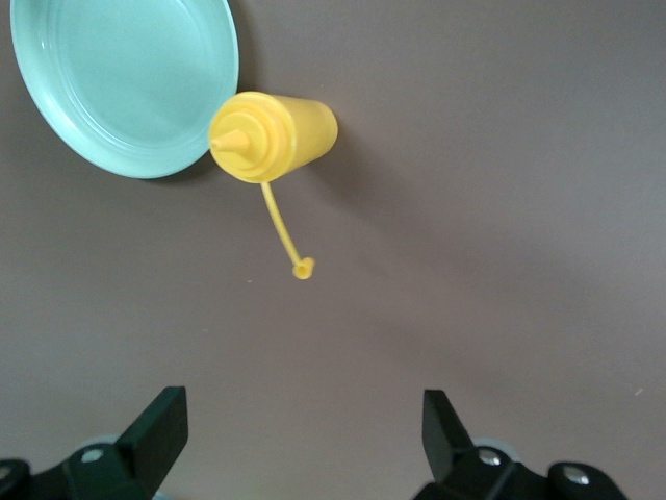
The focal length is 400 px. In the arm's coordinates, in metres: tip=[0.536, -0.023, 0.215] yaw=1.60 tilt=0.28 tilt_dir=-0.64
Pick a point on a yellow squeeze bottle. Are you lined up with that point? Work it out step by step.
Yellow squeeze bottle: at (264, 135)
Going straight down, the gripper lands at: (362, 240)
Error right in the image: about -0.034 m
Error up in the image: about 0.099 m
Image right, in the arm's axes = (cos(yaw), sin(yaw)) = (cos(1.60), sin(1.60)) = (-0.029, 1.000)
Image up, in the arm's axes = (-sin(yaw), cos(yaw)) = (-1.000, -0.029)
Move = error right * image right + error up * image up = -0.034 * (-0.029, 1.000) + 0.099 * (-1.000, -0.029) = (-0.098, -0.037) m
Goal = tip + move = (0.536, -0.023) + (-0.098, -0.037) = (0.438, -0.060) m
Length of the move = sqrt((-0.098)^2 + (-0.037)^2) = 0.105 m
Lined up (within 0.02 m)? 0.105 >= 0.02, so no
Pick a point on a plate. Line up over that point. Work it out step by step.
Plate: at (130, 78)
Going straight down, the gripper lands at: (362, 240)
Error right in the image: about -0.204 m
Error up in the image: about 0.140 m
Image right, in the arm's axes = (cos(yaw), sin(yaw)) = (cos(1.60), sin(1.60)) = (-0.029, 1.000)
Image up, in the arm's axes = (-sin(yaw), cos(yaw)) = (-1.000, -0.029)
Move = error right * image right + error up * image up = -0.204 * (-0.029, 1.000) + 0.140 * (-1.000, -0.029) = (-0.134, -0.208) m
Goal = tip + move = (0.536, -0.023) + (-0.134, -0.208) = (0.402, -0.231) m
Length of the move = sqrt((-0.134)^2 + (-0.208)^2) = 0.247 m
Lined up before the move (within 0.02 m)? 0.247 >= 0.02, so no
